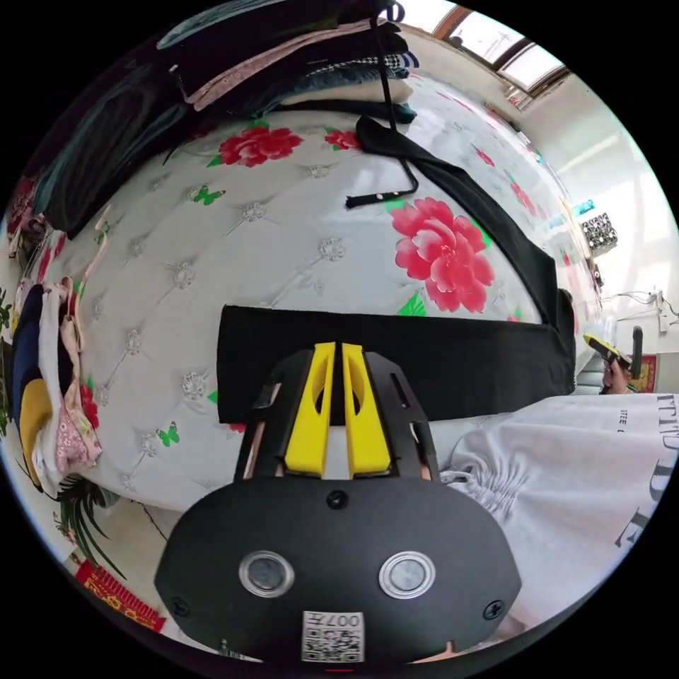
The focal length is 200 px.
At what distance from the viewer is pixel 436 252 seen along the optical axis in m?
0.253

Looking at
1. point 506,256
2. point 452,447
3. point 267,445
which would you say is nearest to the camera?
point 267,445

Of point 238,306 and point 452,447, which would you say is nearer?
point 238,306

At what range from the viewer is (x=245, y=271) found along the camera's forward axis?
0.682 feet

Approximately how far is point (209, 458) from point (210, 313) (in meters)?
0.173

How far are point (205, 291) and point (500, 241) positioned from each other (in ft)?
1.627

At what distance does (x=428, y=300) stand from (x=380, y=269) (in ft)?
0.247

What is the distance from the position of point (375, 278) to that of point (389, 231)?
0.252 ft

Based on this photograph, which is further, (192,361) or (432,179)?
(432,179)

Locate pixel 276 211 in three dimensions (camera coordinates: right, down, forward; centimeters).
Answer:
(-8.4, -17.2, 21.7)

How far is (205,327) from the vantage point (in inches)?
7.75

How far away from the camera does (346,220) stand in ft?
0.760

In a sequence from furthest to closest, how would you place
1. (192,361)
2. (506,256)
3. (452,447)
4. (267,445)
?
1. (506,256)
2. (452,447)
3. (192,361)
4. (267,445)

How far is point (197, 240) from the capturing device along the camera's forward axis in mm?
197

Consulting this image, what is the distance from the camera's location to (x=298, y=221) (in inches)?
8.69

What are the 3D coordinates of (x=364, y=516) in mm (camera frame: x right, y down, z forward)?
(7, 47, 41)

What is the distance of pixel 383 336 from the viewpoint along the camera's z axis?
229mm

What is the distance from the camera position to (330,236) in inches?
8.93

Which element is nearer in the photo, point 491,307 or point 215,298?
point 215,298

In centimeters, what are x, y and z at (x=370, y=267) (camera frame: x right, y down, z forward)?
(3.7, -9.4, 23.3)

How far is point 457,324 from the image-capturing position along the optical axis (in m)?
0.248

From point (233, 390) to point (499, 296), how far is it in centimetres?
42.4

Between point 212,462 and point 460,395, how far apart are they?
13.21 inches
